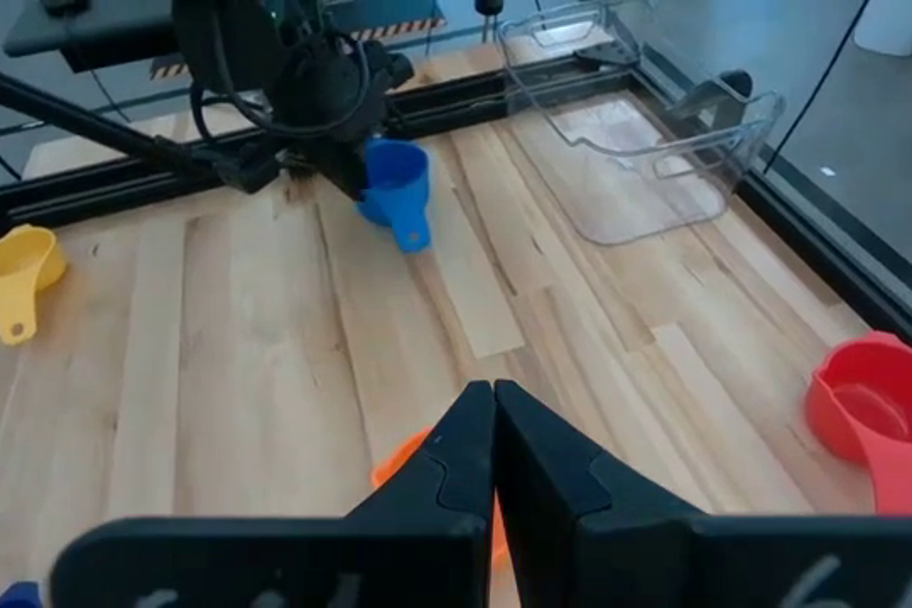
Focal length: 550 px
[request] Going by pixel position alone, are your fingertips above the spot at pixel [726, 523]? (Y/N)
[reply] Y.
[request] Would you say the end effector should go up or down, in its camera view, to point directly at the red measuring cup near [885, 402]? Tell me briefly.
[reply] Down, in its own frame.
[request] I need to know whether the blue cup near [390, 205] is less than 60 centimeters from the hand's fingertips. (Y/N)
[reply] Y
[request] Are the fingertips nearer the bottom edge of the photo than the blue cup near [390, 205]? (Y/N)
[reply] Y.
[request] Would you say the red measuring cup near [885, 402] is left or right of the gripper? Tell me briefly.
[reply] Right, that's it.
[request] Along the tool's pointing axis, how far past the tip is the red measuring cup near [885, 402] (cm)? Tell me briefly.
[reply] 22.7 centimeters ahead.
